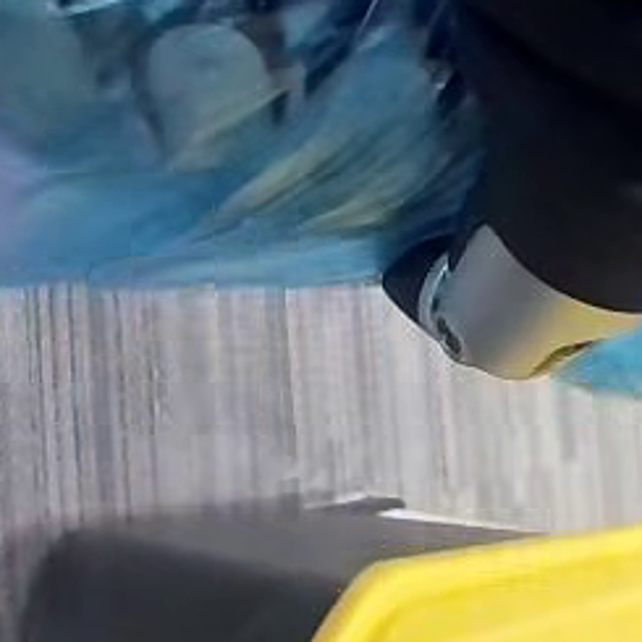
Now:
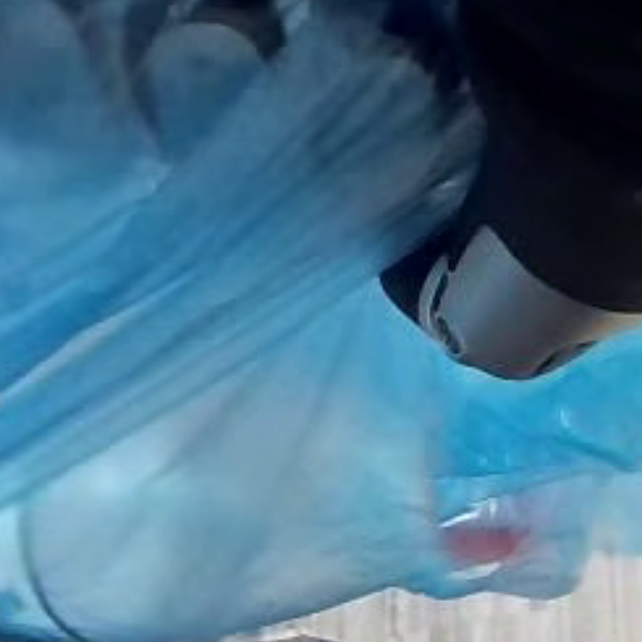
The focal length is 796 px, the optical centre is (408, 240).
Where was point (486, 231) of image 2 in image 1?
on the gripper
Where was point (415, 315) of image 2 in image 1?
on the gripper
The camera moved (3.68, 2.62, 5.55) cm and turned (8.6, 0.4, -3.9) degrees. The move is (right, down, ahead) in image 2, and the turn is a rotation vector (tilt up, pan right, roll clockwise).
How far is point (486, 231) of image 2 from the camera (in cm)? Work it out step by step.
In image 1: it moves with the camera, so can't triangulate
Depth ≈ 9.2 cm
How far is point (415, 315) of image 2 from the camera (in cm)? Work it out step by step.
In image 1: it moves with the camera, so can't triangulate
Depth ≈ 11.4 cm
